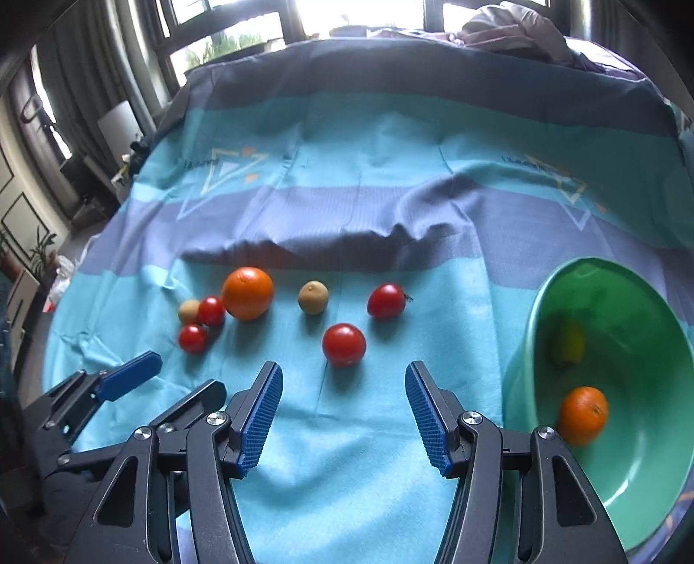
Operator: what depth is the blurred yellow fruit at (x=568, y=341) at
A: 22.6in
B: 5.9in
C: 11.6in
Robot: B
Operator: Depth of the orange at (x=248, y=293) from the viewer?
A: 3.8in
B: 5.6in
C: 8.0in
D: 2.7in
Robot: C
Operator: Give me the depth of point (x=313, y=265).
A: 1.0in
B: 9.4in
C: 2.0in
D: 4.4in
Robot: B
Operator: the depth at point (x=301, y=492)?
A: 5.6in
B: 8.2in
Robot: A
Operator: In the actual world, the blurred yellow fruit at (x=568, y=341) is how far from point (x=301, y=492)?
A: 4.0in
B: 1.8in
C: 8.7in
Robot: C
